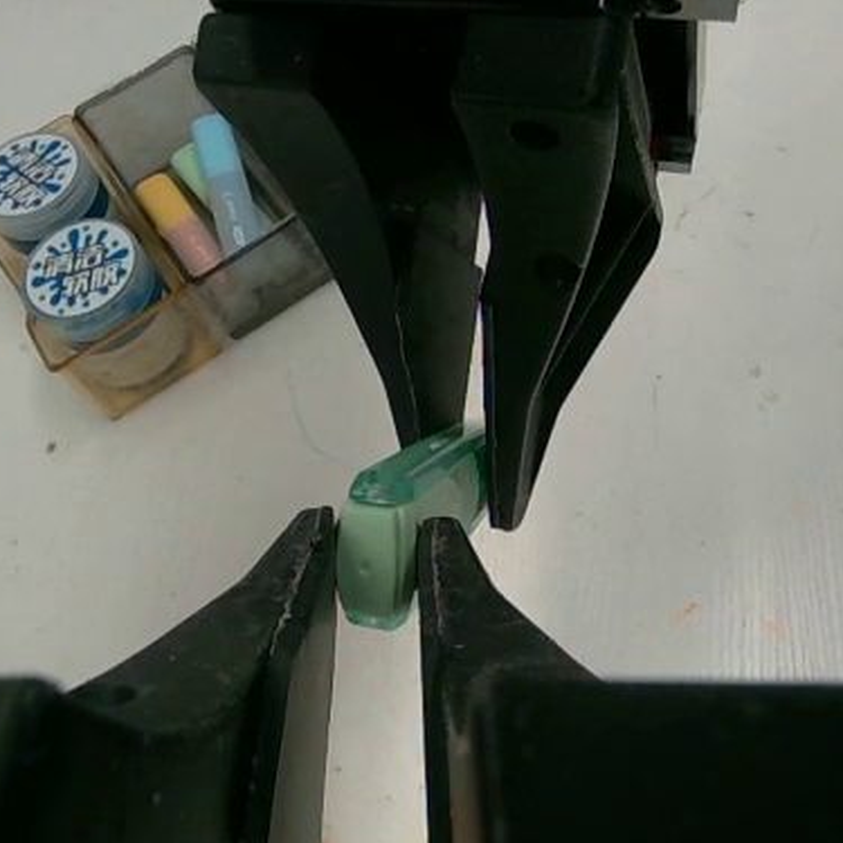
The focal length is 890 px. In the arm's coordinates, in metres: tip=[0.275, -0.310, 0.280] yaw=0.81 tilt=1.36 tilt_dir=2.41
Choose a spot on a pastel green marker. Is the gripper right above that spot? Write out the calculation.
Pastel green marker: pixel (434, 479)
Spot straight below the gripper: (382, 536)
Error right in the picture ≈ 0.009 m
Error up in the picture ≈ 0.013 m
Picture right, in the arm's axes = (cos(yaw), sin(yaw)) = (cos(0.81), sin(0.81)) = (0.689, 0.724)
Picture up, in the arm's axes = (-sin(yaw), cos(yaw)) = (-0.724, 0.689)
Move = error right · picture right + error up · picture up = 0.009 · (0.689, 0.724) + 0.013 · (-0.724, 0.689) = (-0.003, 0.015) m
Goal = tip + move = (0.275, -0.310) + (-0.003, 0.015) = (0.272, -0.295) m
Length of the move = √((-0.003)² + 0.015²) = 0.015 m
Lined up (within 0.02 m)? 0.015 < 0.02, so yes
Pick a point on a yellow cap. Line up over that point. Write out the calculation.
Yellow cap: pixel (158, 194)
Spot straight below the gripper: (382, 536)
Error right in the picture ≈ -0.188 m
Error up in the picture ≈ 0.317 m
Picture right, in the arm's axes = (cos(yaw), sin(yaw)) = (cos(0.81), sin(0.81)) = (0.689, 0.724)
Picture up, in the arm's axes = (-sin(yaw), cos(yaw)) = (-0.724, 0.689)
Move = error right · picture right + error up · picture up = -0.188 · (0.689, 0.724) + 0.317 · (-0.724, 0.689) = (-0.359, 0.082) m
Goal = tip + move = (0.275, -0.310) + (-0.359, 0.082) = (-0.084, -0.228) m
Length of the move = √((-0.359)² + 0.082²) = 0.368 m
Lined up to begin with (within 0.02 m)? 0.368 ≥ 0.02, so no
